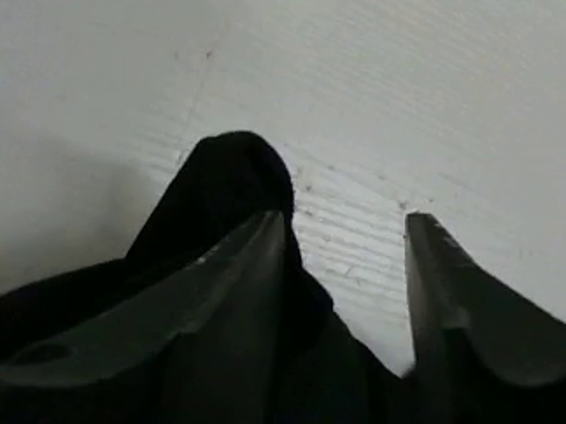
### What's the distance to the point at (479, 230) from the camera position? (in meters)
0.274 meters

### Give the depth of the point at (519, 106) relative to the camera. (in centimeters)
28.2 centimeters

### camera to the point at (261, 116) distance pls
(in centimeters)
24.4 centimeters

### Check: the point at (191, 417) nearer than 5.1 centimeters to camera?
no

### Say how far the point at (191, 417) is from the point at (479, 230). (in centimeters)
20.9 centimeters

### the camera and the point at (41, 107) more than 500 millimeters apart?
no

